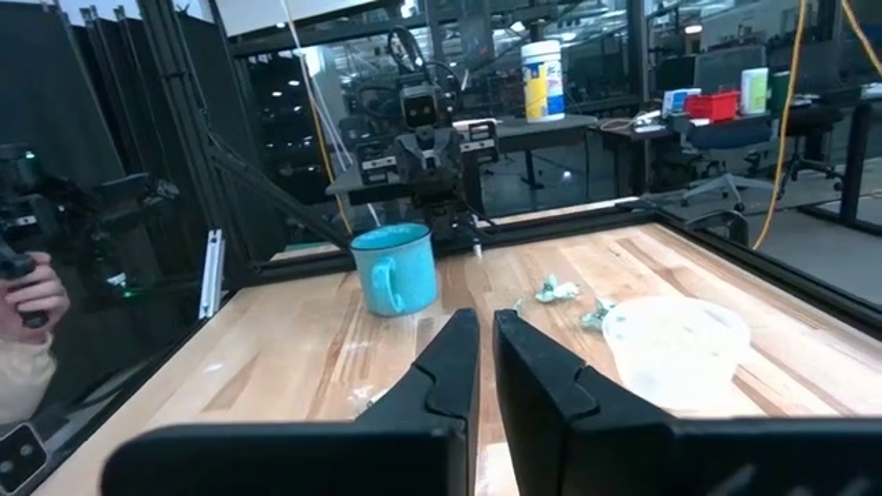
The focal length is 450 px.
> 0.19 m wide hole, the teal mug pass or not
yep
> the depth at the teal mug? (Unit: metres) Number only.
0.532
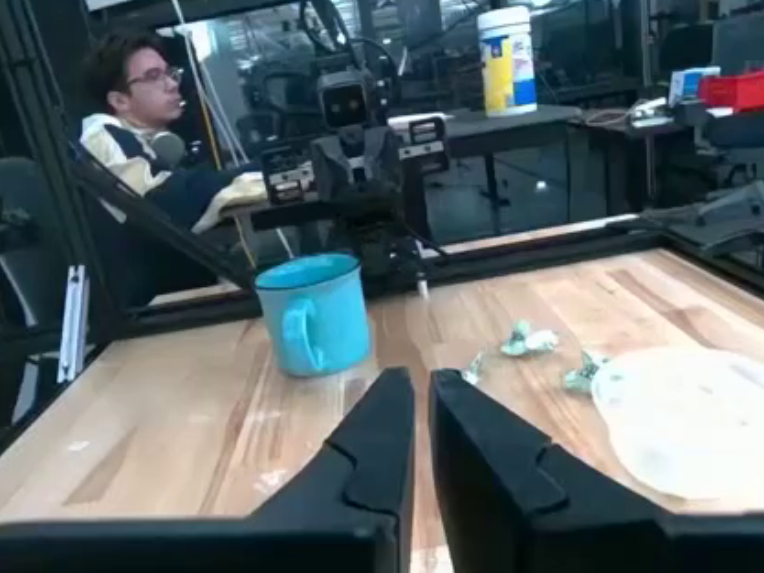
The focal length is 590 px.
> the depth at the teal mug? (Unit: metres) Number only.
0.533
